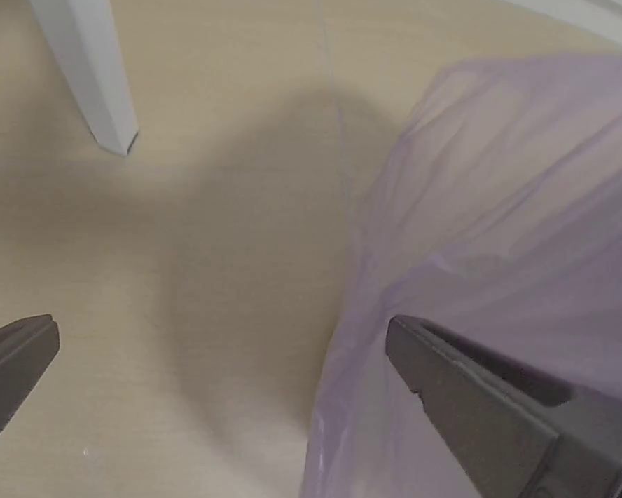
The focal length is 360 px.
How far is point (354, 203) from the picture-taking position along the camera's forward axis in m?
0.298

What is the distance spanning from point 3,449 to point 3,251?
0.469 feet

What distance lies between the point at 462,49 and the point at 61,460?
21.09 inches

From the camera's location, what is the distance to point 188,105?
0.860 ft

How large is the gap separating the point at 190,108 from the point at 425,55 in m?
0.260

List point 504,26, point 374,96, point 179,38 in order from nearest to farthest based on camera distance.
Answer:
point 179,38 < point 374,96 < point 504,26

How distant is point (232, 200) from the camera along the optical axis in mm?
265

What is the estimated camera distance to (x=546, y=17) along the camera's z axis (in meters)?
0.461

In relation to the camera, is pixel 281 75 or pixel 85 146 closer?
pixel 85 146

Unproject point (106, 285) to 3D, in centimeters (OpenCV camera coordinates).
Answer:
(-13.6, 3.1, 22.7)

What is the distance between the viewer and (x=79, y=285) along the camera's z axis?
221mm

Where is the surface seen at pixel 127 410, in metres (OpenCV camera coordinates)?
(-0.115, 0.115, 0.223)

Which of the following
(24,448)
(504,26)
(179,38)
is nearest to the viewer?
(24,448)

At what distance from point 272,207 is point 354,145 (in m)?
0.093

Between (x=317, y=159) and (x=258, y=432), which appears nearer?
(x=258, y=432)

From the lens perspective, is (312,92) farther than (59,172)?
Yes

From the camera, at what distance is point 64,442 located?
206 mm

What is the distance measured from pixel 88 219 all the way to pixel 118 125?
0.243 ft

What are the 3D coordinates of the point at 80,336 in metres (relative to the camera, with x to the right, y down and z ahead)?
(-0.149, 0.067, 0.218)

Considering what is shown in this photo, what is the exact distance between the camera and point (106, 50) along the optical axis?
0.138 meters

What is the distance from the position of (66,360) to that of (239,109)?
0.229 metres

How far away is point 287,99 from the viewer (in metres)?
0.292

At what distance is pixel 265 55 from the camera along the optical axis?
0.293 meters
